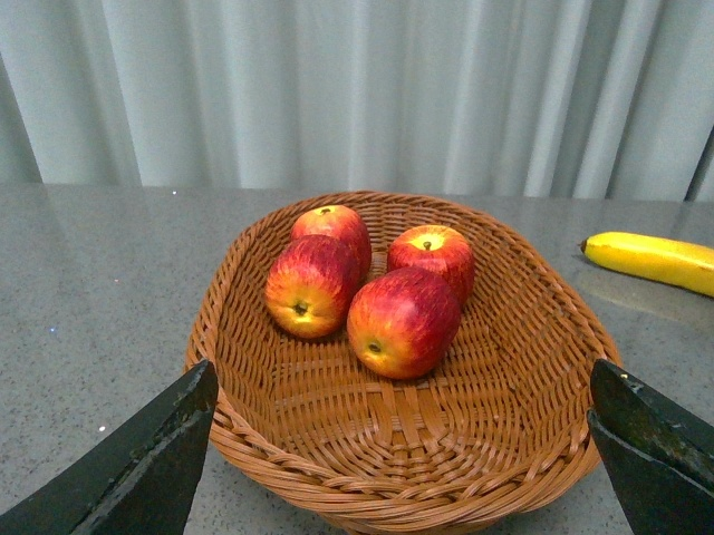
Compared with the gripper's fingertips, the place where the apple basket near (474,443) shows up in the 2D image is lower.
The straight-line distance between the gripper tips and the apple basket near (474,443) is 17.7 centimeters.
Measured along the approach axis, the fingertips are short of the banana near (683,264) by 28.7 centimeters.
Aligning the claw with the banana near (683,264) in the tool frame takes 30.0 centimeters right and 13.1 centimeters down.
